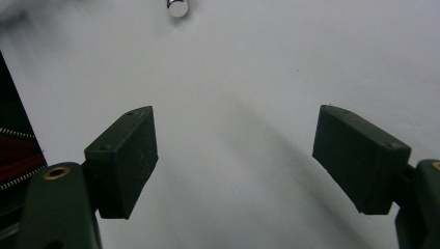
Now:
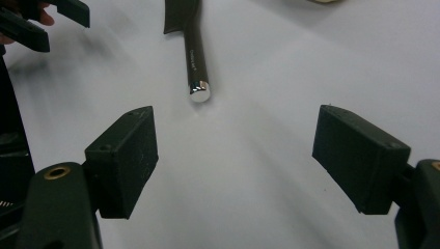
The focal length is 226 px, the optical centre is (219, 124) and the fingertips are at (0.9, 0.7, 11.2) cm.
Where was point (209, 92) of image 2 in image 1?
[186, 5]
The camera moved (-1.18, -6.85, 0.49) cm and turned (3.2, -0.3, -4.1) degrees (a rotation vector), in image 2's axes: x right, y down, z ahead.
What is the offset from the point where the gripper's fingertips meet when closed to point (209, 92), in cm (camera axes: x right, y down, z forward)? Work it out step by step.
In image 1: (186, 5)
Lens distortion: small
Corrected for the turn = (186, 5) rotated by (-3.2, 0.3, 4.1) degrees = (196, 19)
Parallax in y = 19 - 92 = -73 px
Pixels from centre = 19 - 124 = -105 px
Depth = (focal length * move down - pixels from centre * move ahead) / parallax = (226 * (-6.85) - (-105) * 0.49) / (-73) = (-1548.1 - (-51.45)) / (-73) = -1496.65 / (-73) = 20.5 cm
Right of the camera = (x - centre x) * depth / focal length = (209 - 219) * 20.5 / 226 = -0.9 cm
Down from the camera = (y - centre y) * depth / focal length = (92 - 124) * 20.5 / 226 = -2.9 cm
From the fingertips = (right, down, depth) - fingertips = (-0.9, -2.9, 20.5) - (0.9, 0.7, 11.2) = (-1.8, -3.6, 9.3) cm
Between the fingers? no
